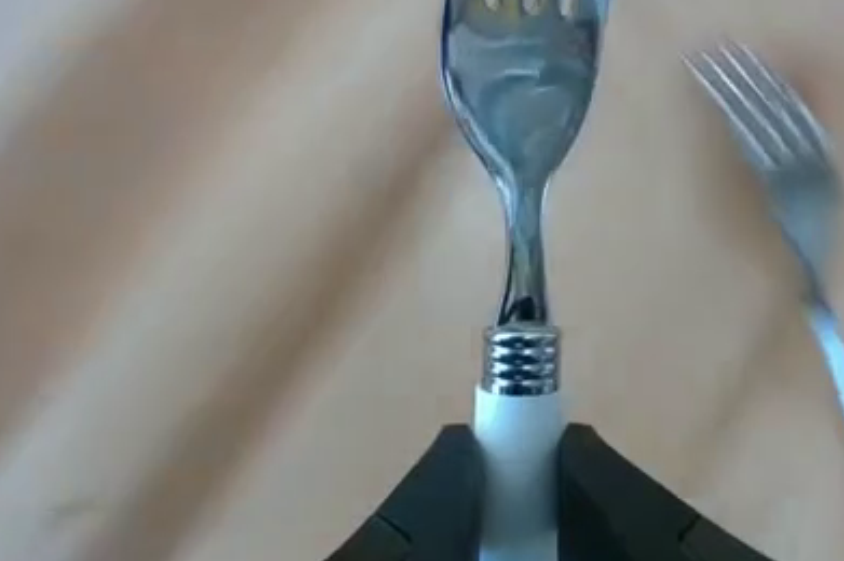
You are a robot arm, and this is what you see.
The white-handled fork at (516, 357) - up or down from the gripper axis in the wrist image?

From the wrist cam's viewpoint, getting the tool on the white-handled fork at (516, 357) means going up.

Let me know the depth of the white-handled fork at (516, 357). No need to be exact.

In camera coordinates, the white-handled fork at (516, 357) has a depth of 4 inches.

